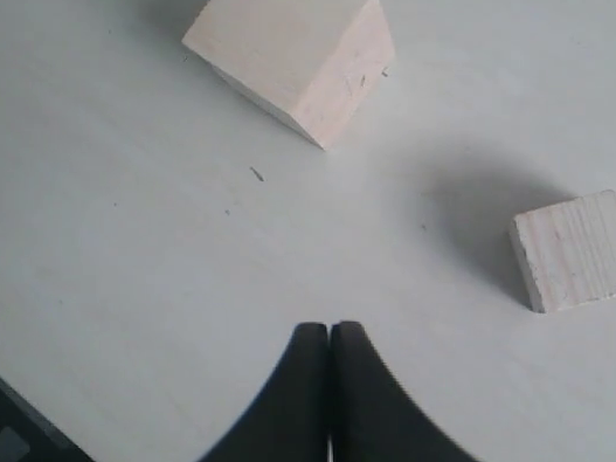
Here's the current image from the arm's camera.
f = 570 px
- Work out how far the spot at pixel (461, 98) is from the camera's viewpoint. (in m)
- 0.355 meters
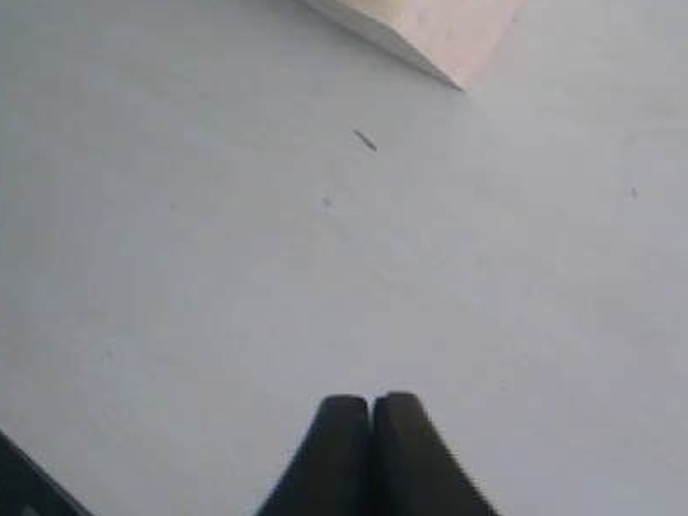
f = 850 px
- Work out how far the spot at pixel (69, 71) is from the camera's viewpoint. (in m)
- 0.461 meters
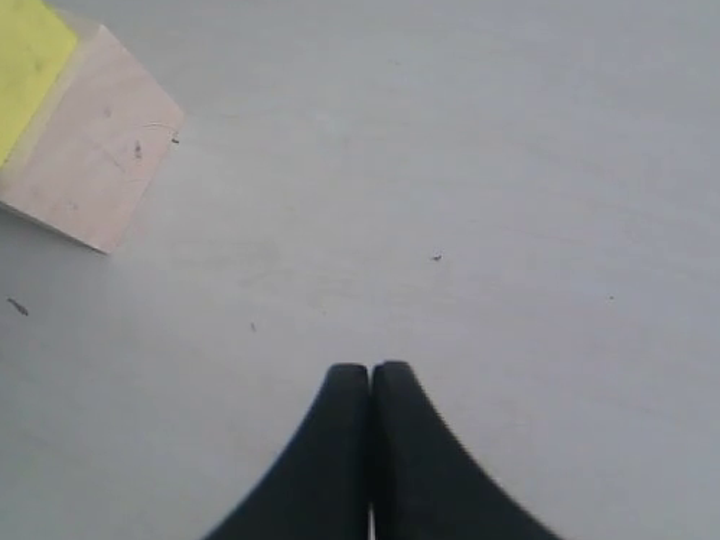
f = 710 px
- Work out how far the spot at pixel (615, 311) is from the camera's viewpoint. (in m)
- 0.290 meters
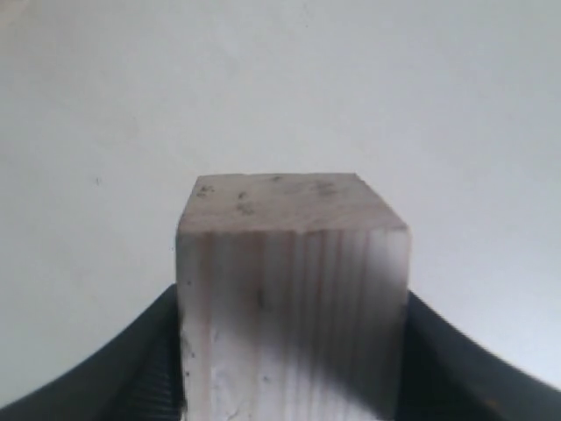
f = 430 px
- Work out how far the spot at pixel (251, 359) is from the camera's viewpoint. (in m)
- 0.079 meters
